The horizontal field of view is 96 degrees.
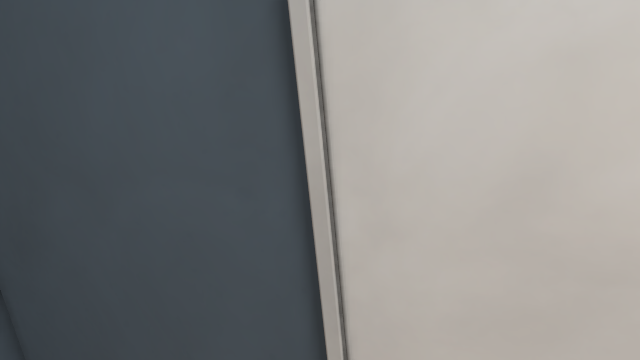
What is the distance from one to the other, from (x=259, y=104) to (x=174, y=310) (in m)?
0.543

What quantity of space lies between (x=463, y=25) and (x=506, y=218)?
0.237 meters

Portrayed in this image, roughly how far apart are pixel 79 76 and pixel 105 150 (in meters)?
0.163

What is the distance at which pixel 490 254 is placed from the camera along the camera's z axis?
0.375 m

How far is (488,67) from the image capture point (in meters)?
0.331

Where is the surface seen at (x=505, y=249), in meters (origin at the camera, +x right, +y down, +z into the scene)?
(0.237, 0.089, 0.368)

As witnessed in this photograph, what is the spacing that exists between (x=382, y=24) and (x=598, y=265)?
38.7 centimetres

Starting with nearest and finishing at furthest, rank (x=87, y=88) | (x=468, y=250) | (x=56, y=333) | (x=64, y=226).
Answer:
(x=468, y=250)
(x=87, y=88)
(x=64, y=226)
(x=56, y=333)

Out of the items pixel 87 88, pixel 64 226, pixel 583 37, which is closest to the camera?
pixel 583 37

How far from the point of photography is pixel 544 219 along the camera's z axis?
348 millimetres

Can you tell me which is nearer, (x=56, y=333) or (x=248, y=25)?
(x=248, y=25)

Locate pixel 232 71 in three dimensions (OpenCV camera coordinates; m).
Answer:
(-0.156, -0.193, 0.513)

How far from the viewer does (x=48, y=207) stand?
0.751 metres

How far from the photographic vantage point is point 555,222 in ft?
1.132

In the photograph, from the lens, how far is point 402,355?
0.447 m

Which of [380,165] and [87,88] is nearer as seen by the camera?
[380,165]

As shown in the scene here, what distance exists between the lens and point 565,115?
0.319m

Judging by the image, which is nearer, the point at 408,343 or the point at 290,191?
the point at 408,343

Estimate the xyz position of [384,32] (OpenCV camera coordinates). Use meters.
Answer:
(0.079, -0.182, 0.354)

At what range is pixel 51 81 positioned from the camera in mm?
649

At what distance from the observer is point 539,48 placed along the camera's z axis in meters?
0.313

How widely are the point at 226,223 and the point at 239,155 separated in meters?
0.148

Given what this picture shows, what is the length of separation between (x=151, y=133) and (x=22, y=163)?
0.446 m
